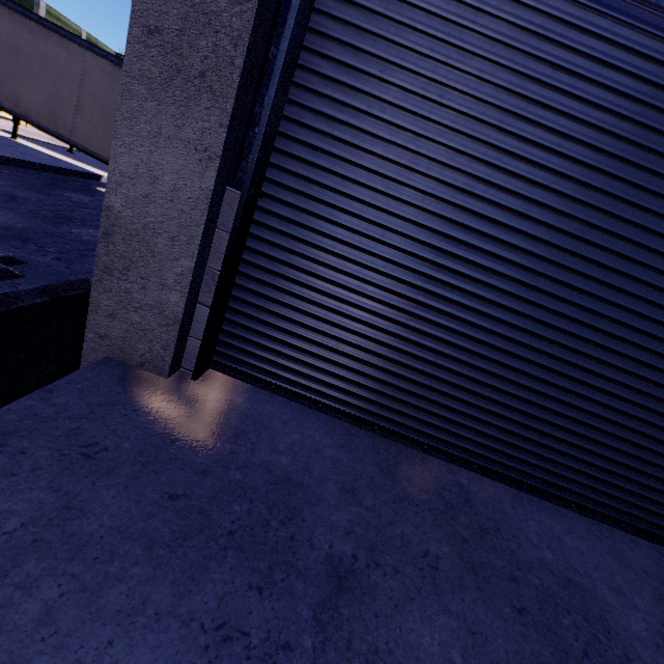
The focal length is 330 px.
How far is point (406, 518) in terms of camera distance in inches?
86.2

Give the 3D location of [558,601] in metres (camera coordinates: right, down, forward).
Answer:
(1.39, 1.65, 2.03)

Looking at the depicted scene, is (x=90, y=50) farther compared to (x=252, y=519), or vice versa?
(x=90, y=50)

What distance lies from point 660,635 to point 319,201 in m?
3.60

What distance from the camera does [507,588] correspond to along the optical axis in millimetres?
1979

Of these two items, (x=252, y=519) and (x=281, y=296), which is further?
(x=281, y=296)

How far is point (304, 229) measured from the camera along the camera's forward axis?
8.24 ft

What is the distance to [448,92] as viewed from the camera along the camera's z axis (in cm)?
217

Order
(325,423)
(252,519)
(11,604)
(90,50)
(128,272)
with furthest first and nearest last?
(90,50), (325,423), (128,272), (252,519), (11,604)

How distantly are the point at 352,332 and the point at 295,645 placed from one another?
6.21ft

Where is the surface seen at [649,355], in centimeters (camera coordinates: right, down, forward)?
(243, 18, 254)

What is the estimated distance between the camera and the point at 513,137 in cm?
220

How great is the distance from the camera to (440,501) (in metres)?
2.46

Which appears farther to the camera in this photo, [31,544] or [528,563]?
[528,563]

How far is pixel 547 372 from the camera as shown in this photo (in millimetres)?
2654

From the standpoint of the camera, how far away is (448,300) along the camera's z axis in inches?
101

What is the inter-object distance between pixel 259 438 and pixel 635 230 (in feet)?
9.82

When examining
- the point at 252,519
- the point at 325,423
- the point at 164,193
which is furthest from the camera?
the point at 325,423

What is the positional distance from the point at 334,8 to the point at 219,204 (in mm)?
1420

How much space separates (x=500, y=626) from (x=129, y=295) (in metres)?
3.05

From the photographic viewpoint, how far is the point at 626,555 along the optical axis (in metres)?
2.70

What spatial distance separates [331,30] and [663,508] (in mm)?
4610

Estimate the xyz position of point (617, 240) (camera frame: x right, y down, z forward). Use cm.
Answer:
(200, -64, 232)
